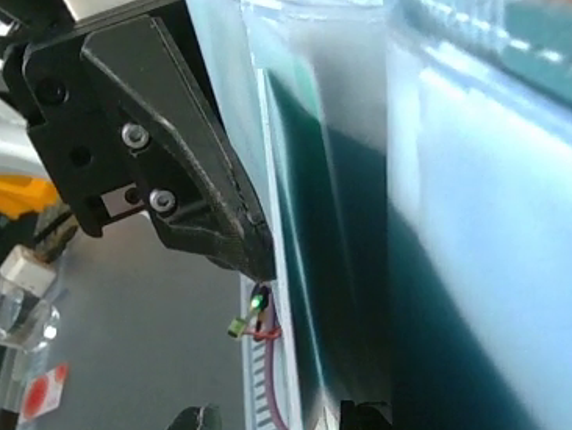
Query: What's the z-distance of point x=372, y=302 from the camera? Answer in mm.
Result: 94mm
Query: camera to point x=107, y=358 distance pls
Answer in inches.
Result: 26.2in
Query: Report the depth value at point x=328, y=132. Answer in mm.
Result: 79mm
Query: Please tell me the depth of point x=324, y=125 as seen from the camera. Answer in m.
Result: 0.079m
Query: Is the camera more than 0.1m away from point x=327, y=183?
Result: No
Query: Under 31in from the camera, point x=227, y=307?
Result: Yes
